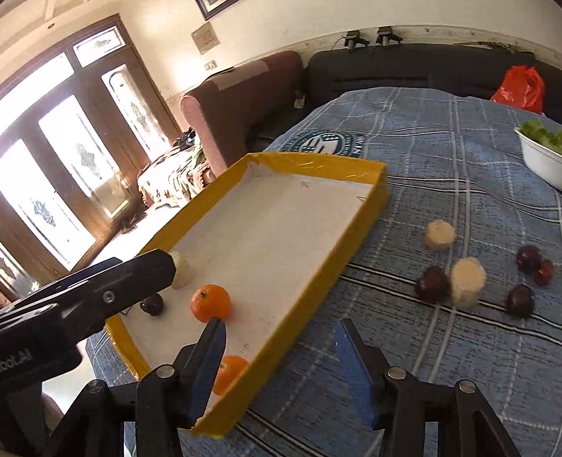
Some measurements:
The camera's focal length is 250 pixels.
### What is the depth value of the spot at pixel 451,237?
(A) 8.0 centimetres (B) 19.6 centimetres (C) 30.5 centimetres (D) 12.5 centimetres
(B) 19.6 centimetres

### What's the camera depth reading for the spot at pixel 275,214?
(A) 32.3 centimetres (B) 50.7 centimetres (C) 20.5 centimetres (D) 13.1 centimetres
(A) 32.3 centimetres

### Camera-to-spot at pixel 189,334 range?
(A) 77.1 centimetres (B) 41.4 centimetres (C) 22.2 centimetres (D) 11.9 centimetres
(C) 22.2 centimetres

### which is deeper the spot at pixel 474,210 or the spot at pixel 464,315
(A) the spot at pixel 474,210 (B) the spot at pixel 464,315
(A) the spot at pixel 474,210

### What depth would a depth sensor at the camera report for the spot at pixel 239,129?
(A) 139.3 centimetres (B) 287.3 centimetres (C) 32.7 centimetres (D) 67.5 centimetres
(A) 139.3 centimetres

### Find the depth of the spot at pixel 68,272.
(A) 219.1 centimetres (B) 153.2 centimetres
(A) 219.1 centimetres

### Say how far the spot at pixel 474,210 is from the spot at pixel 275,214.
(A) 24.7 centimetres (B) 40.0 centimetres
(A) 24.7 centimetres

